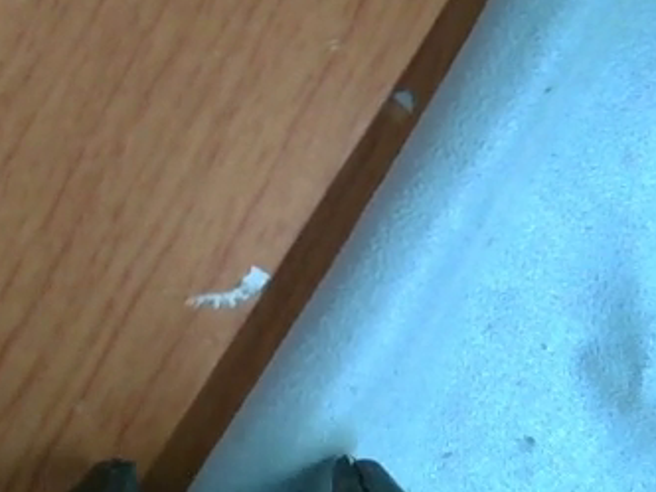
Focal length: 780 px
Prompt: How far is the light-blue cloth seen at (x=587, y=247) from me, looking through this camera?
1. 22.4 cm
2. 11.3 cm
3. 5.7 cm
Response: 2. 11.3 cm

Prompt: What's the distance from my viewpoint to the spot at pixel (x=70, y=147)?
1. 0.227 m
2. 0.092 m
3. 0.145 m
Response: 2. 0.092 m

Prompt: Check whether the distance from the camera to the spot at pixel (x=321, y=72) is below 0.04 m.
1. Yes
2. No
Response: 2. No

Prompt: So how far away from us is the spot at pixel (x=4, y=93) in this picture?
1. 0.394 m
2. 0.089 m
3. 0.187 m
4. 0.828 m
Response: 2. 0.089 m

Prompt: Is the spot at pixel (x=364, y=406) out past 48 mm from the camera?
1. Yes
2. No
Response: 1. Yes

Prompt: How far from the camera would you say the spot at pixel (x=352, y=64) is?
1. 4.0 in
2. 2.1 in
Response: 1. 4.0 in

